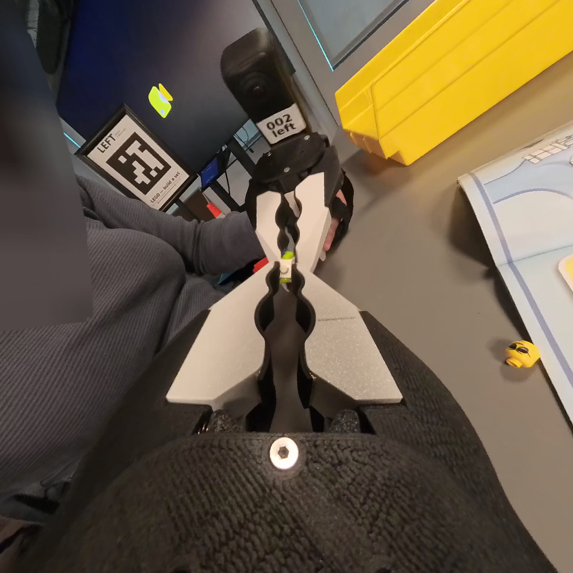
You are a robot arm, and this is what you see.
Query: Estimate depth: the point at (261, 513). I need it in centimetres.
Result: about 4.2 centimetres
Query: depth of the point at (2, 405)
I need it in centimetres.
Result: about 18.8 centimetres
Query: in the picture how much farther away the point at (288, 269) is than the point at (438, 481)
I need it in centimetres.
Result: about 10.1 centimetres
Query: Which lies at a shorter distance from the camera: the point at (436, 312) or the point at (333, 1)?
Result: the point at (436, 312)
Query: what is distance of the point at (126, 42) to the camera
I need it in centimetres.
Result: about 134.4 centimetres
Query: Estimate the real-world distance between the point at (333, 1) and the point at (2, 405). I need it in centimetres.
Result: about 318.1 centimetres
Query: How far apart, point to point, are the point at (126, 42) and the point at (436, 312)? I need it in centimetres.
Result: about 207.6 centimetres
